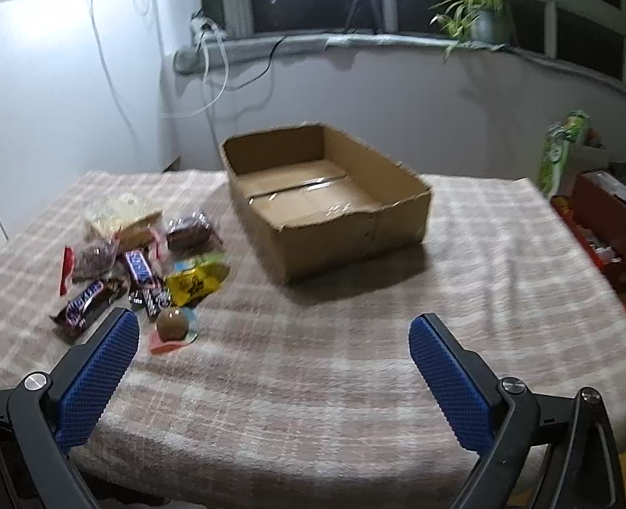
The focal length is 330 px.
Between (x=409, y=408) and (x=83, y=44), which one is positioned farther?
(x=83, y=44)

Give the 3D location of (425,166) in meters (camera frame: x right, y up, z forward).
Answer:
(0.309, 0.230, 0.833)

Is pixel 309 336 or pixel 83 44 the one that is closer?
pixel 309 336

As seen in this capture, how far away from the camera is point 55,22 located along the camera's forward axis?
0.336m

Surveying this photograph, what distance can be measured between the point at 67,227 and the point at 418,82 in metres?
0.797

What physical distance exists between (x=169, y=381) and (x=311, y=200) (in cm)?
26.9

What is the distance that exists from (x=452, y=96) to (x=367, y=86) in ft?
0.735

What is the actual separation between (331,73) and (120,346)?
78.9 cm

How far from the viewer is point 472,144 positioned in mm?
777

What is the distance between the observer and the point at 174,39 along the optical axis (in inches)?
28.79

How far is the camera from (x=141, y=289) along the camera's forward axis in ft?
0.869

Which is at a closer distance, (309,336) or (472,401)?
(472,401)

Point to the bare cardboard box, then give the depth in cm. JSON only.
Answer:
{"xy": [322, 197], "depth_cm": 40.8}

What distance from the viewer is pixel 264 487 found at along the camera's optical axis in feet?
0.520

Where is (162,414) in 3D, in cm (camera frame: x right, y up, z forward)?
(-9.6, -11.0, 18.5)

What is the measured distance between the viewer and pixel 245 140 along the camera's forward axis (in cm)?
43.7

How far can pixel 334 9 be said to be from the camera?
1189 mm

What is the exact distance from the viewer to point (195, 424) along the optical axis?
0.595ft
